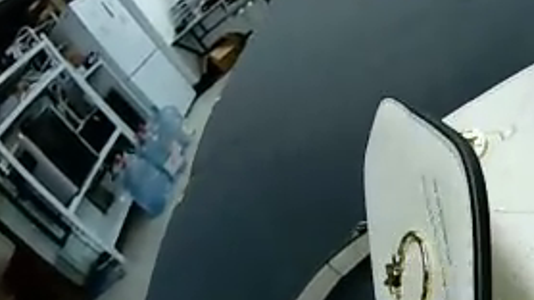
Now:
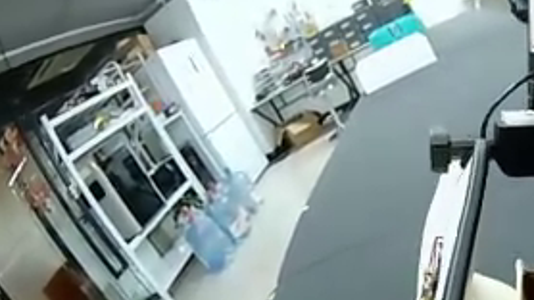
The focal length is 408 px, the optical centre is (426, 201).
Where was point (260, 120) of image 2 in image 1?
[182, 52]
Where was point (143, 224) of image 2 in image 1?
[79, 183]
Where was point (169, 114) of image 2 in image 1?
[89, 64]
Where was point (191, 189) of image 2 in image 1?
[121, 136]
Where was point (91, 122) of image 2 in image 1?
[11, 93]
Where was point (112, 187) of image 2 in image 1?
[42, 154]
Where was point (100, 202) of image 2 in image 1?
[33, 173]
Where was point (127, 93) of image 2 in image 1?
[44, 54]
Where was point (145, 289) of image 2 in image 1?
[93, 251]
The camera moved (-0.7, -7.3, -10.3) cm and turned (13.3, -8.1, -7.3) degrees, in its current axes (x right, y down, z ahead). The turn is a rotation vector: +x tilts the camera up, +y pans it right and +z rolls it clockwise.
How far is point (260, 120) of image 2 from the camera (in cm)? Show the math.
Same point in image 1: (182, 52)
Lens distortion: too large to triangulate
Estimated depth ~ 532.3 cm
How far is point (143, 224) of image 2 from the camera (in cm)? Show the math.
Same point in image 1: (79, 183)
Lens distortion: too large to triangulate
Estimated depth ~ 292.2 cm
